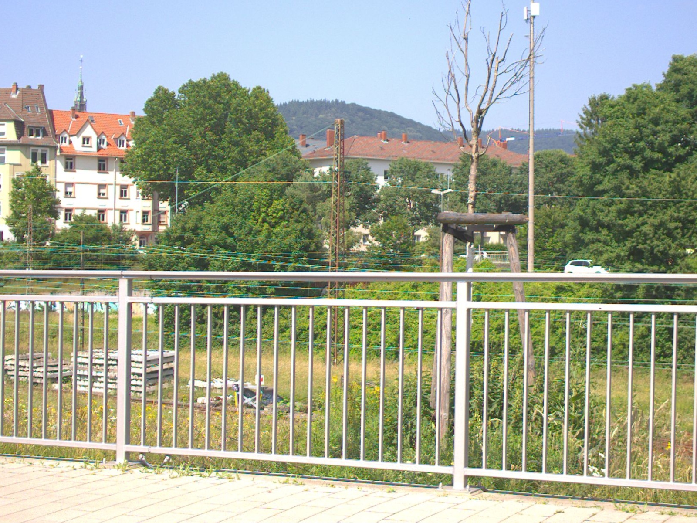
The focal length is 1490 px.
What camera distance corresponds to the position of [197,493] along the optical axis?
30.1ft

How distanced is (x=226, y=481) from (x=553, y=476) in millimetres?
2175

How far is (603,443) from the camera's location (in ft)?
35.4

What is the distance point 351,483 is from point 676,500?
216 centimetres

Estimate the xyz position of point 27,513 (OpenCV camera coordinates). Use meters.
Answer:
(-1.85, 1.44, 8.58)

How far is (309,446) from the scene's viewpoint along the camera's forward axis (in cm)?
1150

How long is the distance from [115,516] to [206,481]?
123cm

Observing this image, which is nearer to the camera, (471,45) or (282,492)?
(282,492)

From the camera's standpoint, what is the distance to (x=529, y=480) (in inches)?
344

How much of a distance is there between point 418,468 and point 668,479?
1.71m

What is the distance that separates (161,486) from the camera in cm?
946

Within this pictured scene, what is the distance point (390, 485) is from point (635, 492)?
6.20 ft

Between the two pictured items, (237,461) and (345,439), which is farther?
(345,439)

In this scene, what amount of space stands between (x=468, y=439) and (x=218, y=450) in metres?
1.95

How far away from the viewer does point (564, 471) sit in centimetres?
989

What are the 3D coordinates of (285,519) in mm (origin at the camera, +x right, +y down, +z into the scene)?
(-354, 1426, 8317)

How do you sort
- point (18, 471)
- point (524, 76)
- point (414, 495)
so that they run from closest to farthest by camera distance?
1. point (414, 495)
2. point (18, 471)
3. point (524, 76)

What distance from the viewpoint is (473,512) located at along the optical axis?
852cm

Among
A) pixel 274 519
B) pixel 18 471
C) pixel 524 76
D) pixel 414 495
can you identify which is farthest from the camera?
pixel 524 76

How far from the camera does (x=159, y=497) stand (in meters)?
9.08

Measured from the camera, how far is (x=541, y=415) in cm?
1092

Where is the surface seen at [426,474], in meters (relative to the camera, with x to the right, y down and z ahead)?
(0.47, 1.28, 9.07)

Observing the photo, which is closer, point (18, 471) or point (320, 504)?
point (320, 504)
